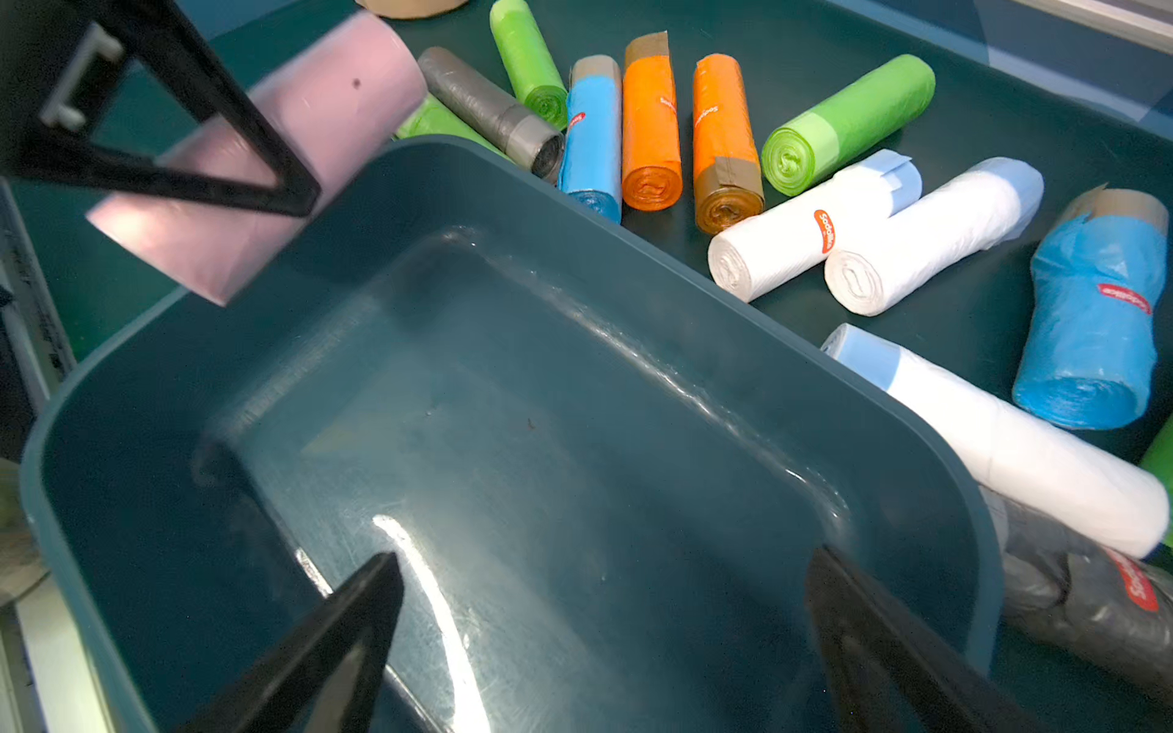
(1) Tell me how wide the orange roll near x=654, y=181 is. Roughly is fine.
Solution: About 4 cm.
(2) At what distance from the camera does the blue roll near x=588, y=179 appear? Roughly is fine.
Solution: About 29 cm.
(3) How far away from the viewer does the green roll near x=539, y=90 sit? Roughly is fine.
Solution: About 33 cm.
